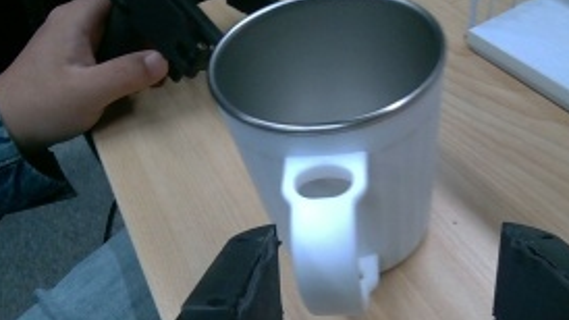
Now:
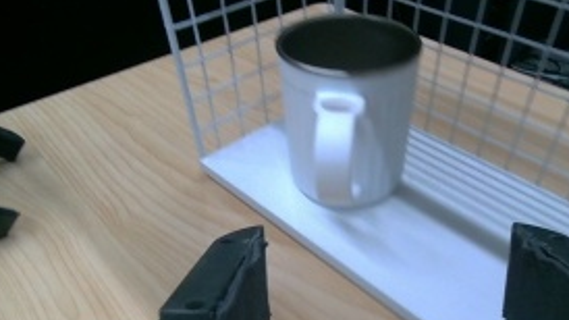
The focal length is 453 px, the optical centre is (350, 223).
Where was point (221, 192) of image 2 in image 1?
[490, 67]
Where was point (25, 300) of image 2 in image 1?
hidden
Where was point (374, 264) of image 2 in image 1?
out of view
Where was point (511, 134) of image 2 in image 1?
out of view
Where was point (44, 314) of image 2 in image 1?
hidden
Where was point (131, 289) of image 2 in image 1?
hidden
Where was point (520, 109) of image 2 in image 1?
out of view
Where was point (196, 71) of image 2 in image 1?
out of view
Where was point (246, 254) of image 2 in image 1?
on the gripper
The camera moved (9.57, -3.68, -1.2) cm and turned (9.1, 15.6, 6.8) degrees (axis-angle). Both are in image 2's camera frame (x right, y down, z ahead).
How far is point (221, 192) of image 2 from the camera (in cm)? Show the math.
Match in image 1: (490, 67)
Lens distortion: small
Without the rotation = (490, 67) rotated by (-9.1, -15.6, -6.8) degrees = (346, 141)
Disparity in x = 346 - 221 = 125 px
Pixels from centre = 346 - 350 = -4 px
Depth = (focal length * move right - pixels from centre * move ahead) / disparity = (453 * 9.57 - (-4) * (-1.2)) / 125 = (4335.21 - 4.8) / 125 = 4330.41 / 125 = 34.6 cm
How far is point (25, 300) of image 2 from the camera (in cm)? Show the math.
Match in image 1: hidden, so can't triangulate
Estimated depth ≈ 27.1 cm
